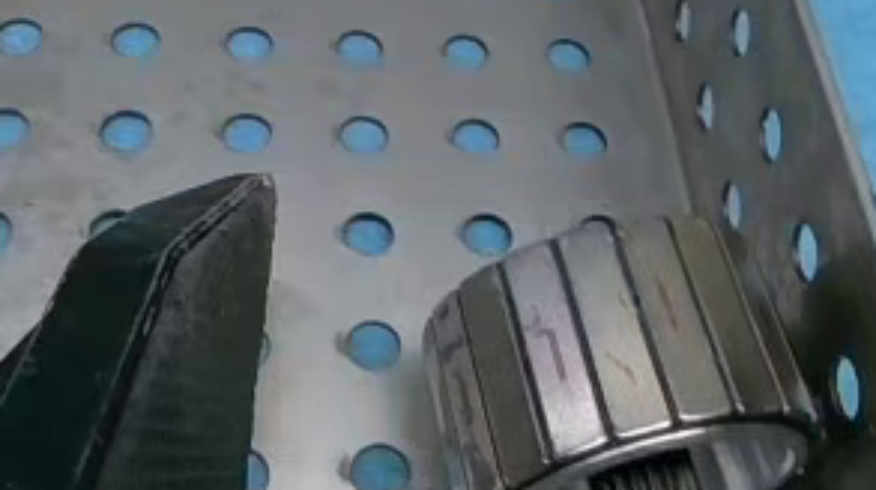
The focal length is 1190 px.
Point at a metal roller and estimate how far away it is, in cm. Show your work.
Position in the image: (620, 383)
Edges: (438, 420), (792, 361)
Size in pixels = sqrt((792 - 438)^2 + (420 - 361)^2) = 359 px
Real size ≈ 3.4 cm
Distance = focal length * real size / size in pixels = 1190 * 3.4 / 359 = 11.3 cm
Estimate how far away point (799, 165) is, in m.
0.122
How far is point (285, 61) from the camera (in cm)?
15.9
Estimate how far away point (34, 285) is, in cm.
13.3
